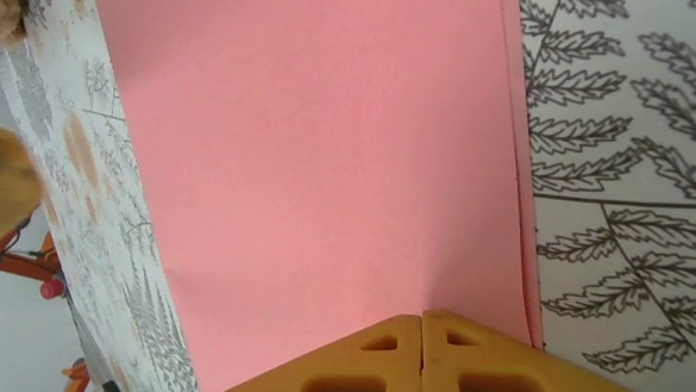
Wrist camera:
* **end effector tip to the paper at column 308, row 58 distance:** 2 in.
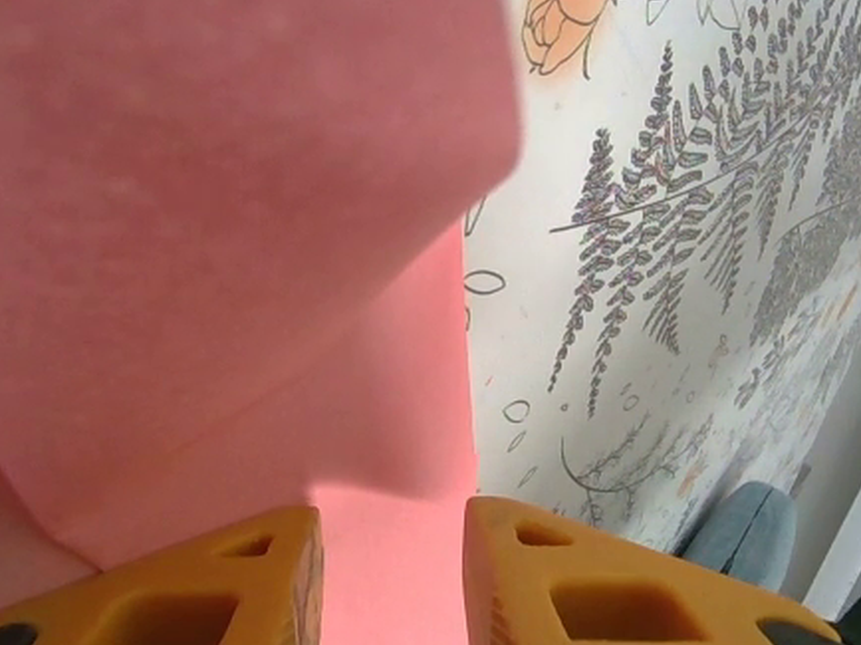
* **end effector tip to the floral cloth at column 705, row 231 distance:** 4 in.
